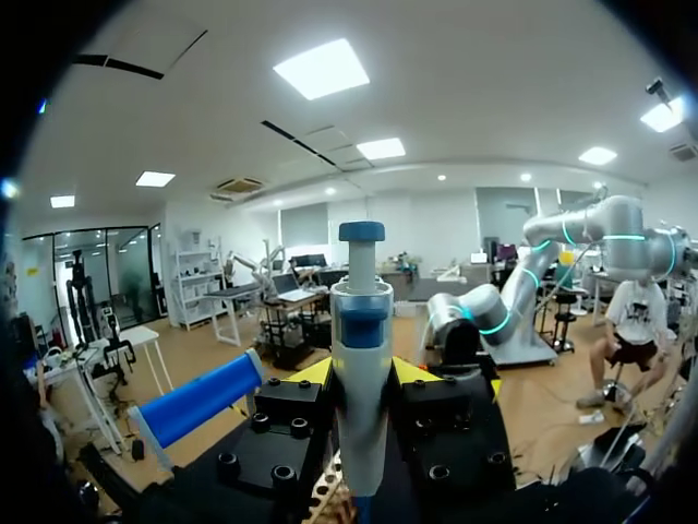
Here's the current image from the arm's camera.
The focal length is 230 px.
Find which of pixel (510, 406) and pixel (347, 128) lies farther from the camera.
pixel (347, 128)
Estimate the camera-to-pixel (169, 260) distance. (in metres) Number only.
3.46
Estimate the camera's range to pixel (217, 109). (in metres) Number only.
1.44
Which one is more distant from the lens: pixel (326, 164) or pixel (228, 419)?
pixel (326, 164)
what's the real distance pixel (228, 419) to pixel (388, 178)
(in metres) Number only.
4.36
